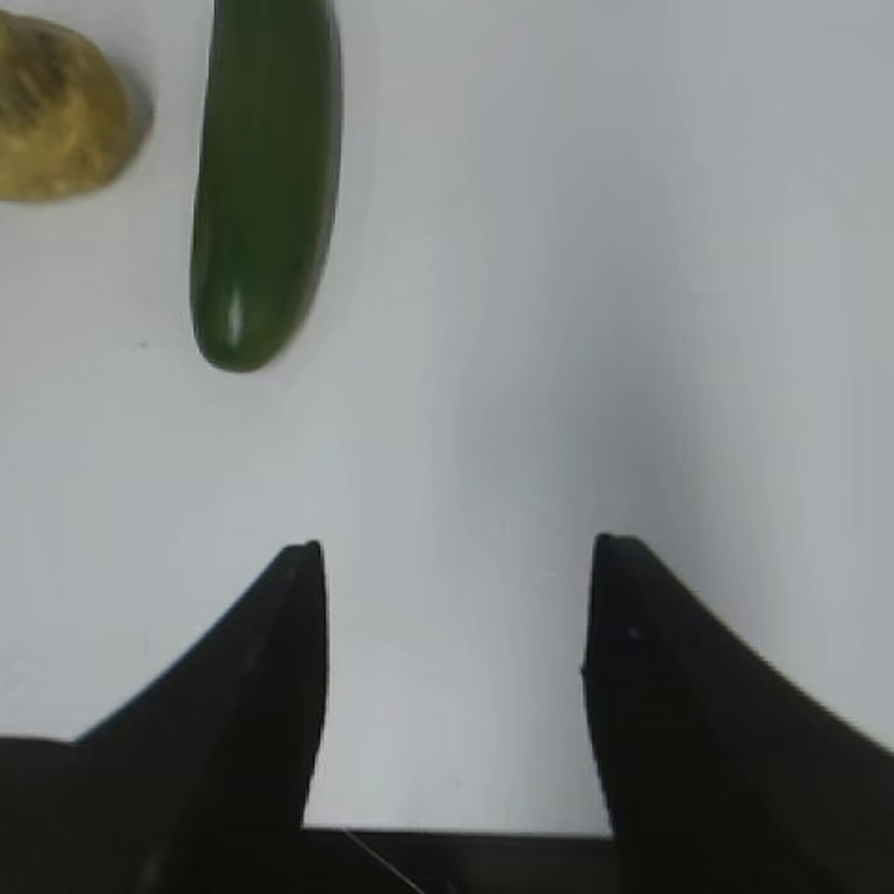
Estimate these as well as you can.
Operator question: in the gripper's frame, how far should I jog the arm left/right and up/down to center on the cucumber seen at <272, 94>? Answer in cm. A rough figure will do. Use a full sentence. Aligning the claw with the cucumber seen at <272, 94> in gripper coordinates takes 6 cm left and 4 cm up.
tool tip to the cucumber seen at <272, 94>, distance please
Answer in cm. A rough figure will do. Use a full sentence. Right now, the cucumber seen at <272, 94> is 27 cm from the gripper tips.
